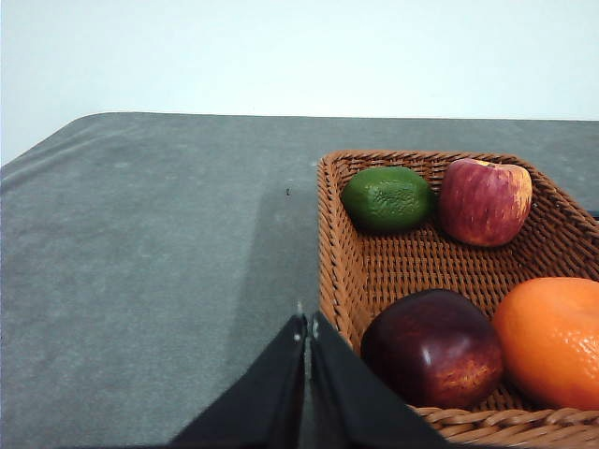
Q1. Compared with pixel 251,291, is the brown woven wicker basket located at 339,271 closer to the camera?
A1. yep

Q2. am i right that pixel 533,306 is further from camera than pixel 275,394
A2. yep

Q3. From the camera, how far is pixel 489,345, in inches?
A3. 8.0 inches

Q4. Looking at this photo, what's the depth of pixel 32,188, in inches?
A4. 18.6 inches

